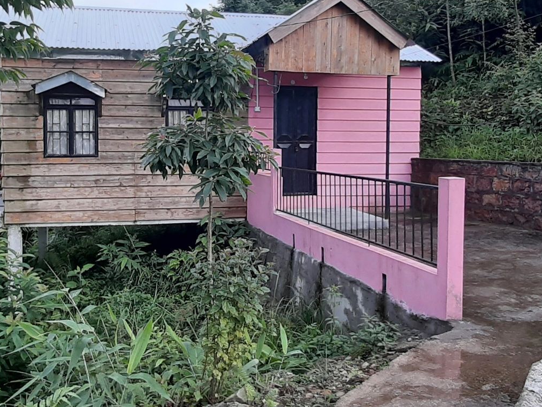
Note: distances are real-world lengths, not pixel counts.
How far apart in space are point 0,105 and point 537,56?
10.2 metres

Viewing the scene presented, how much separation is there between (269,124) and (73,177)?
3.43 m

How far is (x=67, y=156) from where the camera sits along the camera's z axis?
7.45 meters

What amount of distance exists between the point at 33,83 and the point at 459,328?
658 cm

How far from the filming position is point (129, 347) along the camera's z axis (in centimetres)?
374

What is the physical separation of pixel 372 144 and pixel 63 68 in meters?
5.65

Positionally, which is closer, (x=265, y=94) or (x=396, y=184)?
(x=396, y=184)

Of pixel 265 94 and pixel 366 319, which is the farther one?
pixel 265 94

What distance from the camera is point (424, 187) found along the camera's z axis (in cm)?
456

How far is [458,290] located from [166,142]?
2934mm

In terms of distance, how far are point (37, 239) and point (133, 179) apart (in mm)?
4191

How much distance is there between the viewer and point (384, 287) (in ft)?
16.3

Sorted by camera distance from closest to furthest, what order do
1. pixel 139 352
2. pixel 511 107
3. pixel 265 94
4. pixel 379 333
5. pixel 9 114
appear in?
pixel 139 352
pixel 379 333
pixel 9 114
pixel 265 94
pixel 511 107

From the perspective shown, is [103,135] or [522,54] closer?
[103,135]

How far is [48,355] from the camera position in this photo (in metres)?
3.27

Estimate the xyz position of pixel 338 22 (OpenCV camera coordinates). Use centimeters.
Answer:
(100, -269, 739)

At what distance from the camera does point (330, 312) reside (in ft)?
19.0

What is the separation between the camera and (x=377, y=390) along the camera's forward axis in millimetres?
3366

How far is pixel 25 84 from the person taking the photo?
7.16m

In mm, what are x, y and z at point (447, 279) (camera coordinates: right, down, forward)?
(1395, 597, 4194)

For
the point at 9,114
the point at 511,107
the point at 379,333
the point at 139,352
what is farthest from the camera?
the point at 511,107

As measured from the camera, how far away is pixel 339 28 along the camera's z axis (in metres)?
7.41

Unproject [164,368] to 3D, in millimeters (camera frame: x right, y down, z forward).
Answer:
(-789, 1204, 3678)
